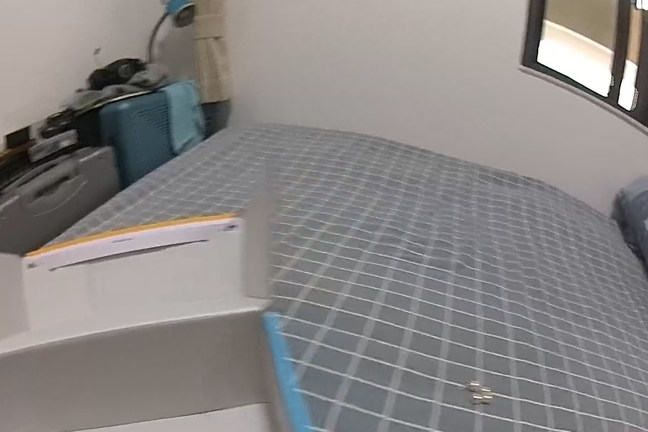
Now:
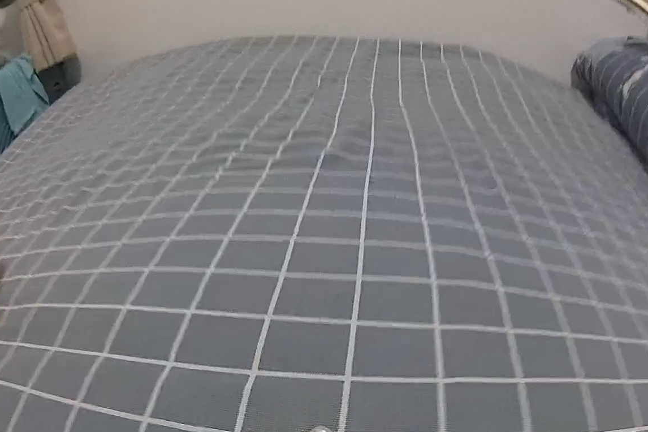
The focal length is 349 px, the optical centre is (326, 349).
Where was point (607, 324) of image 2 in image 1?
[590, 373]
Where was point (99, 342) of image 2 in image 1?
[361, 331]
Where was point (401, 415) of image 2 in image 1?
[500, 385]
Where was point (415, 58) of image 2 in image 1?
[501, 187]
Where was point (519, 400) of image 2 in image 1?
[544, 390]
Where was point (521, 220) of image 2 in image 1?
[554, 317]
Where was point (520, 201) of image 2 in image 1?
[555, 307]
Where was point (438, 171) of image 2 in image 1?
[513, 284]
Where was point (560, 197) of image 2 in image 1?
[579, 306]
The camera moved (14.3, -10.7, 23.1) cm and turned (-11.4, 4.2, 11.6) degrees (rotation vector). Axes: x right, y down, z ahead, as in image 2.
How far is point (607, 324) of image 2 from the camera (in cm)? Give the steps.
In image 1: (590, 373)
Lens distortion: too large to triangulate
Depth ≈ 20.5 cm
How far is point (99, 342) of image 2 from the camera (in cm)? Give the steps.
In image 1: (361, 331)
Lens distortion: too large to triangulate
Depth ≈ 18.8 cm
